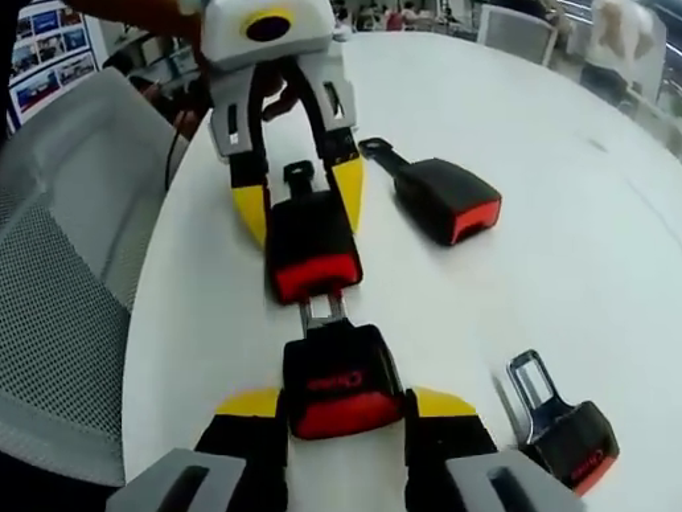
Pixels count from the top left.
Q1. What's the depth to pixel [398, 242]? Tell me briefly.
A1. Pixel [398, 242] is at a depth of 17.9 centimetres.

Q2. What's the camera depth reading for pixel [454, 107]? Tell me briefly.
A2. The camera depth at pixel [454, 107] is 33.2 centimetres.

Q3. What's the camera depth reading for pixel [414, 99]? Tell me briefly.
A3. The camera is separated from pixel [414, 99] by 35.4 centimetres.

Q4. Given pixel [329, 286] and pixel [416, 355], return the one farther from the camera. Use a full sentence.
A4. Ranking pixel [329, 286] and pixel [416, 355] by depth, the farther comes out as pixel [329, 286].

